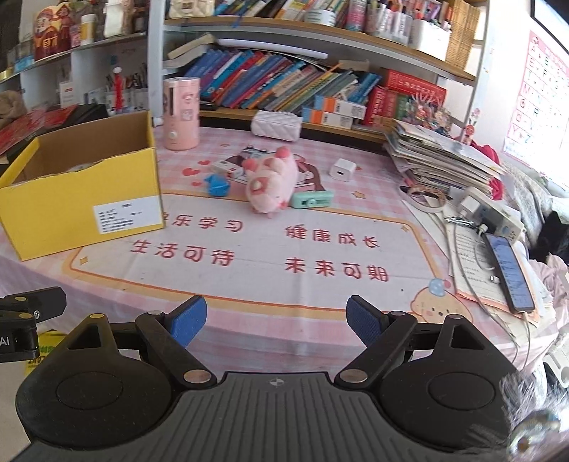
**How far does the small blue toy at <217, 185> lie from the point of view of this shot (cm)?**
40.3

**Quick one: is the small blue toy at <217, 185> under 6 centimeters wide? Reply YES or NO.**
YES.

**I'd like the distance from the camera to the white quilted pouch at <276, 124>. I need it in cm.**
61.2

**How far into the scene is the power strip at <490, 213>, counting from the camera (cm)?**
39.8

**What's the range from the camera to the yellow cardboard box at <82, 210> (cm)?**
26.1

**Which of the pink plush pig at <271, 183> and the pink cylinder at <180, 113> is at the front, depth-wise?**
pink plush pig

